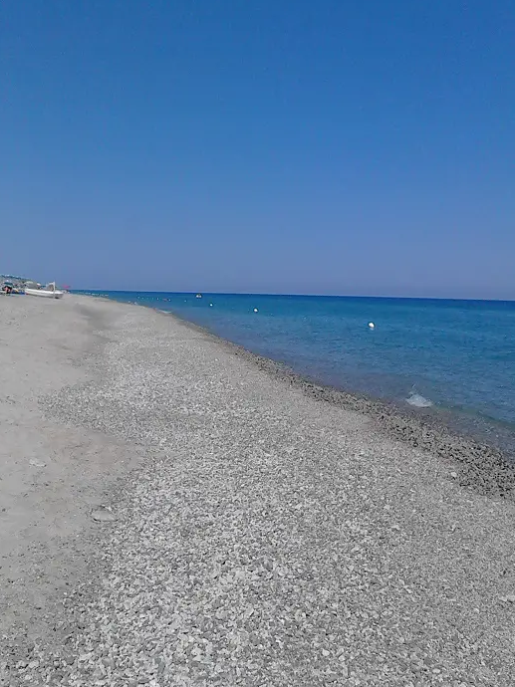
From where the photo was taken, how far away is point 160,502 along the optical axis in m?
8.08

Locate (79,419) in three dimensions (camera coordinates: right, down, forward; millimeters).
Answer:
(-4606, 1987, 12026)

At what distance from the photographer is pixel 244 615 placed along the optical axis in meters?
5.46

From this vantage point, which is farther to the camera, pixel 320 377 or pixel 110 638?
pixel 320 377

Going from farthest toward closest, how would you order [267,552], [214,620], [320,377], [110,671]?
[320,377], [267,552], [214,620], [110,671]

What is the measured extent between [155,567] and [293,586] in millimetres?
1861

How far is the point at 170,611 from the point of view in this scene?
540 cm

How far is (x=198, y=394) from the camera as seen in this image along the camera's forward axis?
52.0 ft

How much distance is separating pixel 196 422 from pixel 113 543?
605cm

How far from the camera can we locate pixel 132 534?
702 centimetres

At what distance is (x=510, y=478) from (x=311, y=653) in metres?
8.05

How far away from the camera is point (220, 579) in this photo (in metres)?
6.05

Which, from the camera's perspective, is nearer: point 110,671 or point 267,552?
point 110,671

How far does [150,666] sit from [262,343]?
33182 millimetres

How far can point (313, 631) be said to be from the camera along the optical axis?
531 centimetres

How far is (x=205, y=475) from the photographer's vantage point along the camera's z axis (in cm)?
932

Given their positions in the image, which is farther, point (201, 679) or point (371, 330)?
point (371, 330)

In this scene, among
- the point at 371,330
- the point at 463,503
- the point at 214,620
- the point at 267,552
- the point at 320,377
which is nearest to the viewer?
the point at 214,620

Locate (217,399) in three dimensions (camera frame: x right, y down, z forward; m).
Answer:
(-1.31, 1.87, 15.39)

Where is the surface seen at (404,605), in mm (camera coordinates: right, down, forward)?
(1871, 3345, 5911)

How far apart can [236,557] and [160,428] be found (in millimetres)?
5922

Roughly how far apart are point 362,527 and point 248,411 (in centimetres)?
684

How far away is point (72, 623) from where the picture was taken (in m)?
5.11
